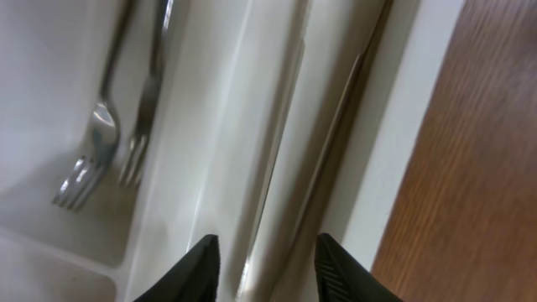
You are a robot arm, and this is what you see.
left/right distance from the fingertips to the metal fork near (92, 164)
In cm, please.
12.1 centimeters left
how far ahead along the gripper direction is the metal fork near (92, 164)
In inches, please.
3.6 inches
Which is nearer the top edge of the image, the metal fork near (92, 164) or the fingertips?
the metal fork near (92, 164)
